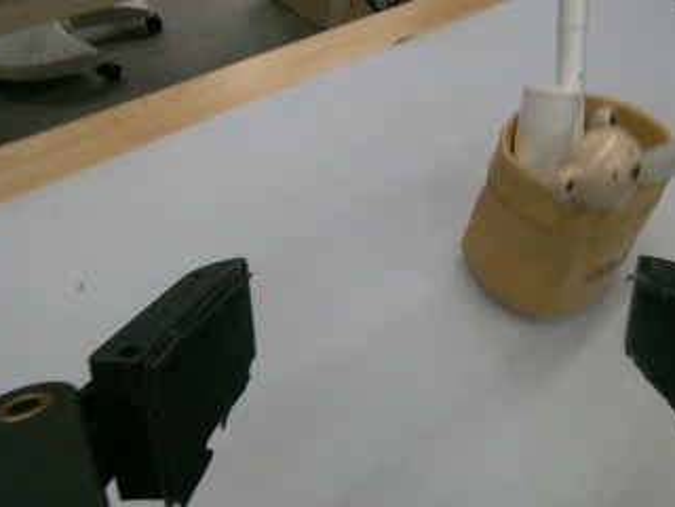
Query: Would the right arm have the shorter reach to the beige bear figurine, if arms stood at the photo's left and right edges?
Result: Yes.
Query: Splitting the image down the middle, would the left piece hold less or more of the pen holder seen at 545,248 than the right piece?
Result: Less.
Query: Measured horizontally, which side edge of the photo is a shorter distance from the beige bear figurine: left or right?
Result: Right.
